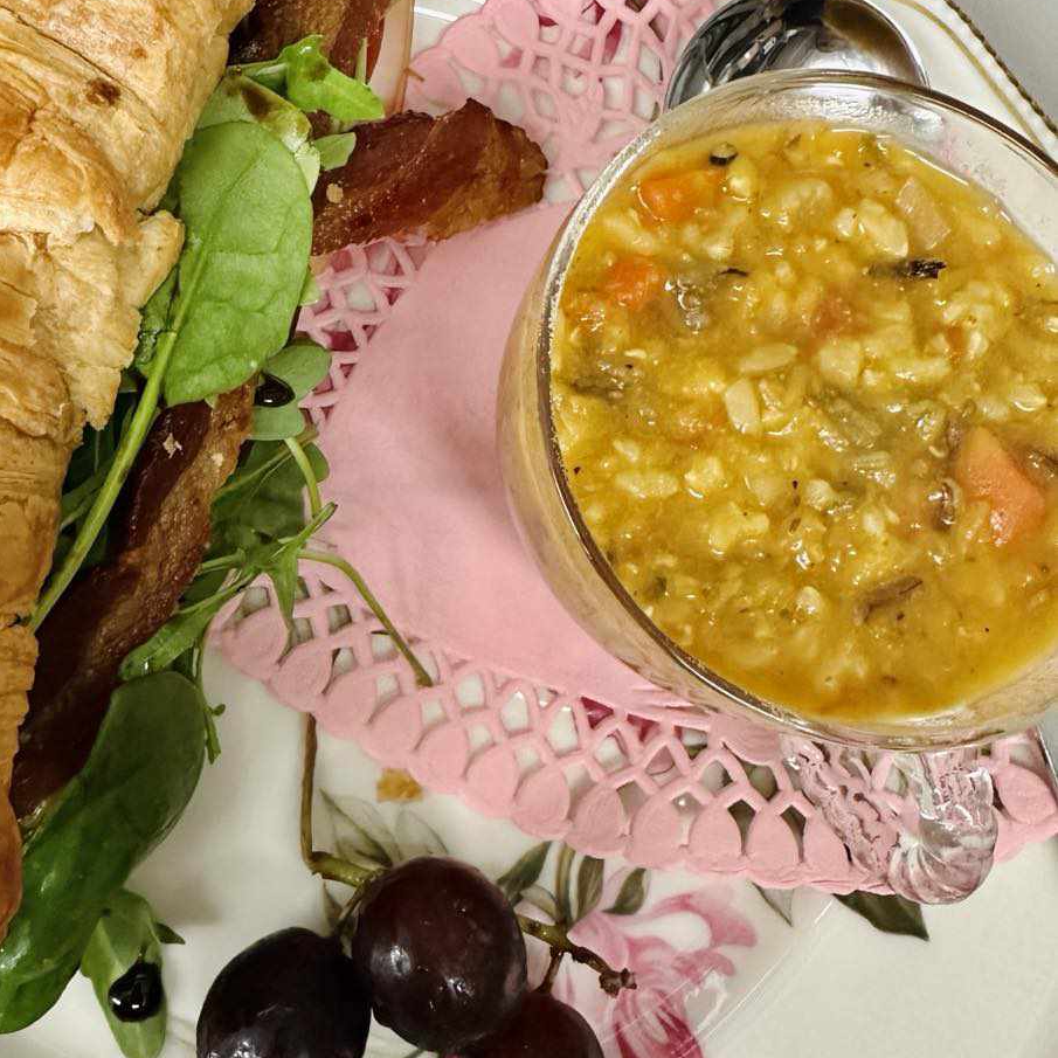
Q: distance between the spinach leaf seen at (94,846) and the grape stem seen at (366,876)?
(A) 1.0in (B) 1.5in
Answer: (B)
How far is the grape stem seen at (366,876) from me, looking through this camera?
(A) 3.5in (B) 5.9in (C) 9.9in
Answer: (C)
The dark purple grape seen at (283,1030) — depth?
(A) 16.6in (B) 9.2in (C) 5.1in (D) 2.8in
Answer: (B)
